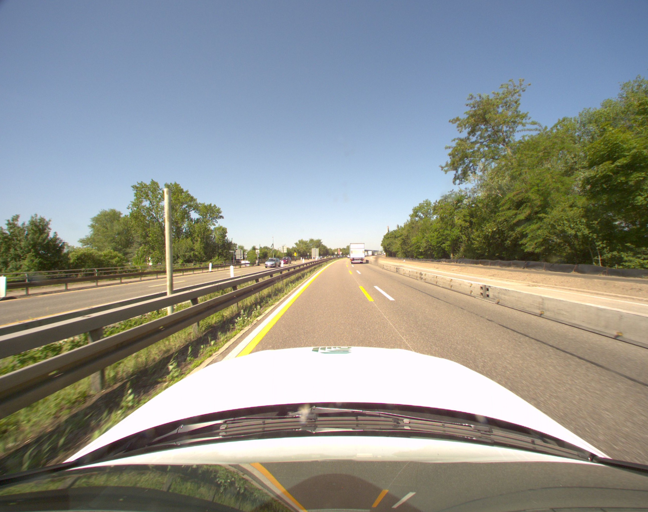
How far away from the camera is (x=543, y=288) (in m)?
10.2

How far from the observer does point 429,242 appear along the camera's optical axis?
128ft

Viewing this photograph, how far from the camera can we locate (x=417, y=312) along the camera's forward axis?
624 cm

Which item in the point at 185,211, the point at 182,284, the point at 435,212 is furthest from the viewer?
the point at 185,211

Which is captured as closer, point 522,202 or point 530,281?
point 530,281

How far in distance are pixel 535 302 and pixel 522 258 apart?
2059 centimetres

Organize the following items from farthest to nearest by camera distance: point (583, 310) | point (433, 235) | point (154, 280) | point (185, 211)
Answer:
point (185, 211) > point (433, 235) > point (154, 280) > point (583, 310)

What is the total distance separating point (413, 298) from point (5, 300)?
20.0 metres

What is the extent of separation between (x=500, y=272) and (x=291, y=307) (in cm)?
1427

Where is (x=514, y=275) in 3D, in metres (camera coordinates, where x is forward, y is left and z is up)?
(13.73, -10.52, -1.16)

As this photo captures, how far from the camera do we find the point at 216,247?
49.6 metres

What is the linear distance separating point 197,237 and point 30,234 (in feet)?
92.4

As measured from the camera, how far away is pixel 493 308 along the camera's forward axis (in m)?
6.64

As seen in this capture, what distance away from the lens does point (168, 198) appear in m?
6.12

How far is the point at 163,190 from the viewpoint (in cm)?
604

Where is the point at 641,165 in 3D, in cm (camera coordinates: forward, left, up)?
(1150, -1483, 415)

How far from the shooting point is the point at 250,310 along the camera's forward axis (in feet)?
21.4

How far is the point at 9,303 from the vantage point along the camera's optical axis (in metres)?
11.6

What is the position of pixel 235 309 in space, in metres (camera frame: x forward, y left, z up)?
(6.47, 2.49, -1.43)

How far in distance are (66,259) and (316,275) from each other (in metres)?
23.7

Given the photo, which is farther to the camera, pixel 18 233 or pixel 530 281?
pixel 18 233

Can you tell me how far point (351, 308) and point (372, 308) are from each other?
1.93ft

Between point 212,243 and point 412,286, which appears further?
point 212,243
